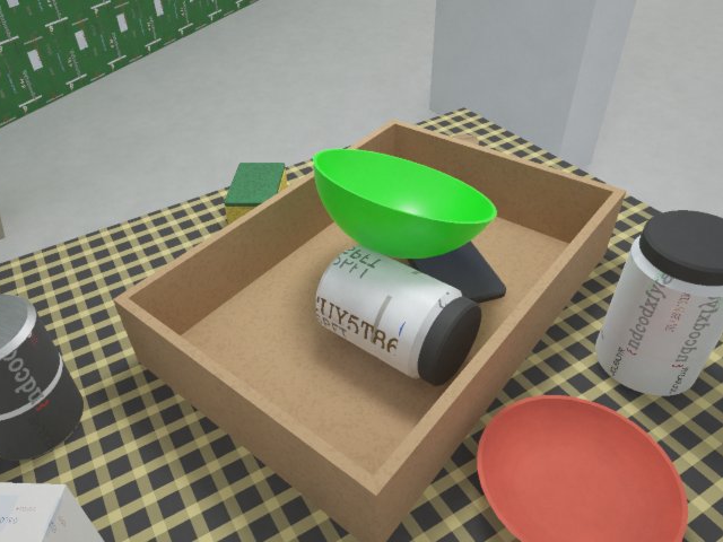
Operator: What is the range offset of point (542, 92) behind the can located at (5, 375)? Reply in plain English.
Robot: How much farther point (542, 92) is than the can located at (5, 375) from the camera: 1.465 m.
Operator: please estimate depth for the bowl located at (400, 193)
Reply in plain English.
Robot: The camera sees the bowl located at (400, 193) at a depth of 0.565 m.
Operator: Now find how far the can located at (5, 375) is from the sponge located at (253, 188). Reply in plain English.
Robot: The Euclidean distance from the sponge located at (253, 188) to the can located at (5, 375) measures 0.335 m.
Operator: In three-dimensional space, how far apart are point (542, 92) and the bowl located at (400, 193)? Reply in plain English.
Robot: The real-world distance between point (542, 92) and the bowl located at (400, 193) is approximately 1.449 m.
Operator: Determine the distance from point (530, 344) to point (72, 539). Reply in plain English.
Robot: The 3D distance between point (530, 344) and point (72, 539) comes to 0.366 m.
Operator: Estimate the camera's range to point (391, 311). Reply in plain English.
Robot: Seen from the camera, point (391, 311) lies at a depth of 0.434 m.
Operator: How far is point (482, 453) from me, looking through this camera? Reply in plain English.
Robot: Seen from the camera, point (482, 453) lies at a depth of 0.396 m.
